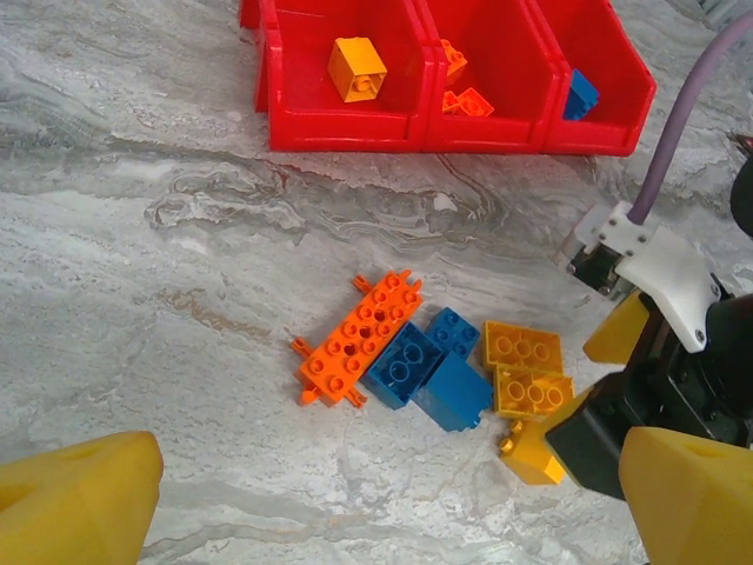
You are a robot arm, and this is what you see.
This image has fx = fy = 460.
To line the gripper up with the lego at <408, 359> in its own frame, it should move 14 mm right and 101 mm down.
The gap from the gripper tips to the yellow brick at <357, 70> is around 343 mm.
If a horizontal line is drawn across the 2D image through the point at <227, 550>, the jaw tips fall above it.
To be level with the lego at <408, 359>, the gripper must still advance 179 mm.
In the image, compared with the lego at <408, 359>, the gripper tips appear lower.
